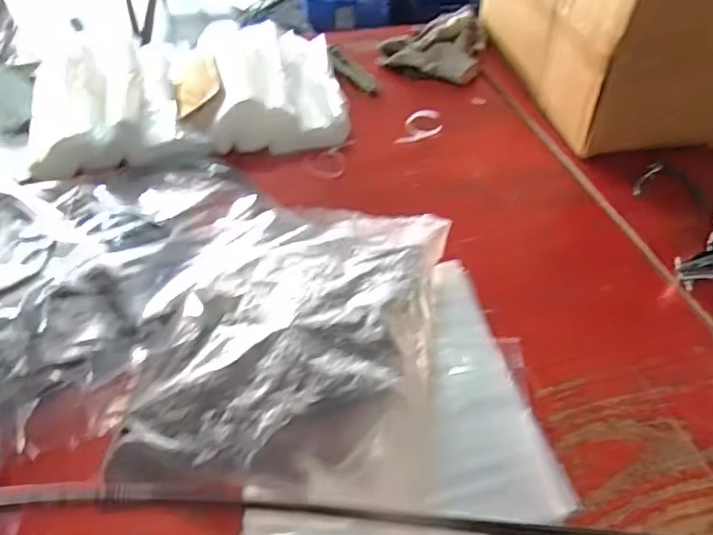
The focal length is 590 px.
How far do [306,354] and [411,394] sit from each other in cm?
10.0

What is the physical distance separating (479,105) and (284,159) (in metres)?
0.328

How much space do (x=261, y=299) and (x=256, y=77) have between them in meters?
0.419

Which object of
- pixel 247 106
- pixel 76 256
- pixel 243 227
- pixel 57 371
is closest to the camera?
pixel 57 371

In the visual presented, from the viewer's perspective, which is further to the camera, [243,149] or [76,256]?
[243,149]

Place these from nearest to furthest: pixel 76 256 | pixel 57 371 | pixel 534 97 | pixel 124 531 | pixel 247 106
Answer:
pixel 124 531, pixel 57 371, pixel 76 256, pixel 247 106, pixel 534 97

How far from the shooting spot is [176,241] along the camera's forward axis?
0.677m

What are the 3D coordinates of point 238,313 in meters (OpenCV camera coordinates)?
(-0.115, 0.045, 0.581)

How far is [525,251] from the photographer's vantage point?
2.277ft

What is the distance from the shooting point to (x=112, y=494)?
30.1cm

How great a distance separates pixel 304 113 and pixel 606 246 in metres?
0.443

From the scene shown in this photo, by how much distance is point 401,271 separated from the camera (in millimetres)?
616

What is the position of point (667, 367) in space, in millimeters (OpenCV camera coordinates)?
(325, 105, 609)

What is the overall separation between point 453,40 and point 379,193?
1.293 feet

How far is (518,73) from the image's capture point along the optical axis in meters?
0.994

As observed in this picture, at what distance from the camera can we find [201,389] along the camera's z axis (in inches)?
20.67

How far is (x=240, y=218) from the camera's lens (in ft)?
2.364

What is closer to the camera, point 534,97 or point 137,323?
point 137,323

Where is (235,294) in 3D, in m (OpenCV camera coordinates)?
(-0.122, 0.027, 0.601)

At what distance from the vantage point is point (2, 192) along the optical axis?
2.244 feet

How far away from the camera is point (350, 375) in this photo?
0.511m

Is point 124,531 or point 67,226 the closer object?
point 124,531

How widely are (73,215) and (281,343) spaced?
0.309m
